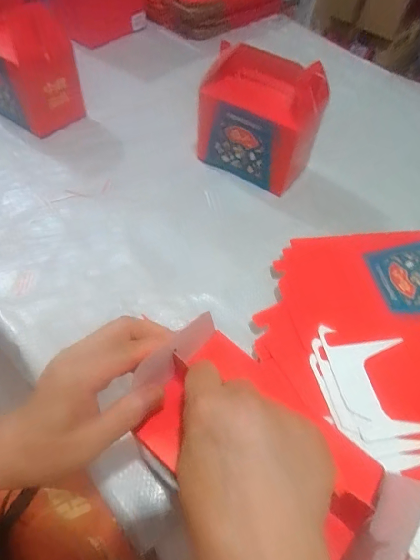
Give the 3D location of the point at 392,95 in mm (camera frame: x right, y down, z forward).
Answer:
(404, -408, 813)

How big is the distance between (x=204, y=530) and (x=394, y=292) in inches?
15.50

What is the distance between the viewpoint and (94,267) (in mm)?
491

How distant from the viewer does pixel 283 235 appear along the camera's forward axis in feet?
1.875

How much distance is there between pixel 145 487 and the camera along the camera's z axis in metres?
0.347

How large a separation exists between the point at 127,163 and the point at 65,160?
0.349ft

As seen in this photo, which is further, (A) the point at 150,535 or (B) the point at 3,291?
(B) the point at 3,291

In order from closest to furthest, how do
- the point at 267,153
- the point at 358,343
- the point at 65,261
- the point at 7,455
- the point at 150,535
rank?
the point at 7,455
the point at 150,535
the point at 358,343
the point at 65,261
the point at 267,153

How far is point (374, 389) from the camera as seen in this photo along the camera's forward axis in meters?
0.395

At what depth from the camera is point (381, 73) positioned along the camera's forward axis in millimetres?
824

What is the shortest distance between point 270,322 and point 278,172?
250 mm

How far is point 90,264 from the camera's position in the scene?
495 mm

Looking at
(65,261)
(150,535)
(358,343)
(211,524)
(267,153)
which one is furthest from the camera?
(267,153)

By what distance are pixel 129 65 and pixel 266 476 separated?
33.96 inches

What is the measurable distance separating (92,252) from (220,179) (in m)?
0.236

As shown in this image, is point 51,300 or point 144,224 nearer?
point 51,300

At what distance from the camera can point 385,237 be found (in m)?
0.523

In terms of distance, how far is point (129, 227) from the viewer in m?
0.535

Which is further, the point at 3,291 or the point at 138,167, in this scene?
the point at 138,167

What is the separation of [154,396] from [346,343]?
0.859ft

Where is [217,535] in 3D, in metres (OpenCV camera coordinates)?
(0.003, 0.120, 0.174)

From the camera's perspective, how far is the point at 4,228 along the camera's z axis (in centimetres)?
51.5

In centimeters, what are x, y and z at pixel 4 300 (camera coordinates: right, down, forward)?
(-25.0, 2.5, 44.7)
